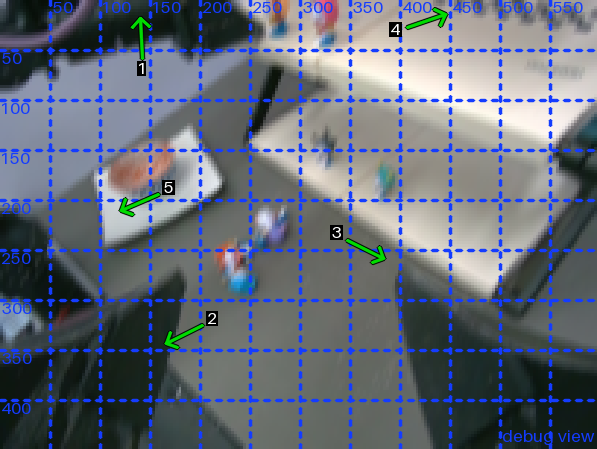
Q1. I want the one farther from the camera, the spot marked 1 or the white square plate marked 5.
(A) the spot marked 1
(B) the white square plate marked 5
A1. (B)

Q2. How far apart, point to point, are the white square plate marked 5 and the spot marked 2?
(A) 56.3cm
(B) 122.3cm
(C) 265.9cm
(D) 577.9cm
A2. (A)

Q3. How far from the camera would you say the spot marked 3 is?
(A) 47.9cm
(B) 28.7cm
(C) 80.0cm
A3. (A)

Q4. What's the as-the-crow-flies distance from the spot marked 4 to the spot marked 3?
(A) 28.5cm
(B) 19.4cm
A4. (A)

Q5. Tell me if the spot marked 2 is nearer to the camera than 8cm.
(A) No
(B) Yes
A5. (A)

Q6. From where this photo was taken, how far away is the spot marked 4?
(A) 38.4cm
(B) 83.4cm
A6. (A)

